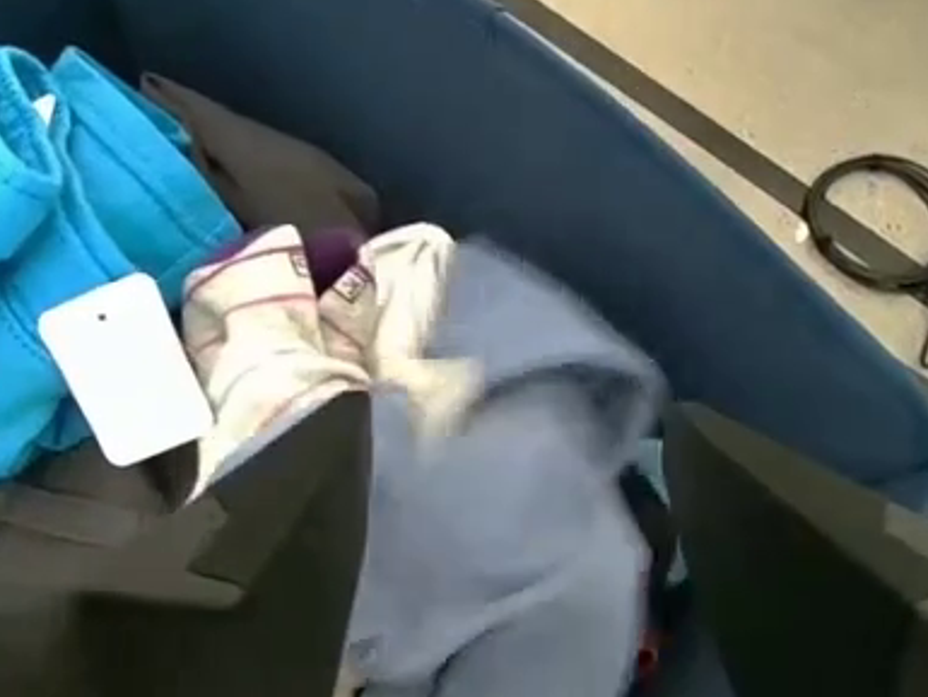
what length is the white tag near x=112, y=336
Report lengths in inches. Digits only.
2
Is the white tag near x=112, y=336 small enough across to fit a 2 inches opening? Answer yes or no.
Yes
